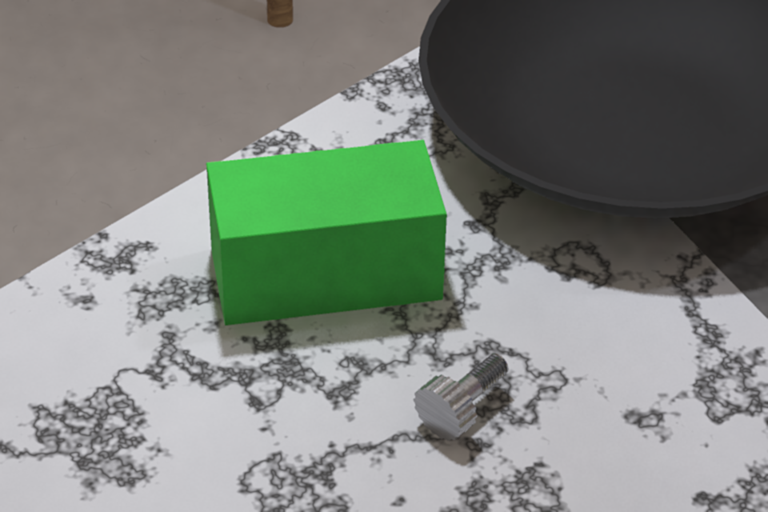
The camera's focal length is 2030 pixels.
Order the bolt located at 456,398 and the bowl located at 608,98 by distance to the camera: which is closest?
(A) the bolt
(B) the bowl
(A)
I want to know how far the bolt located at 456,398 is from the block located at 326,231.
(A) 145 millimetres
(B) 70 millimetres
(C) 100 millimetres
(D) 48 millimetres
(B)
Between the bowl located at 608,98 and the spot at 675,158, how far is it?
(A) 9 millimetres
(B) 19 millimetres
(C) 39 millimetres
(C)
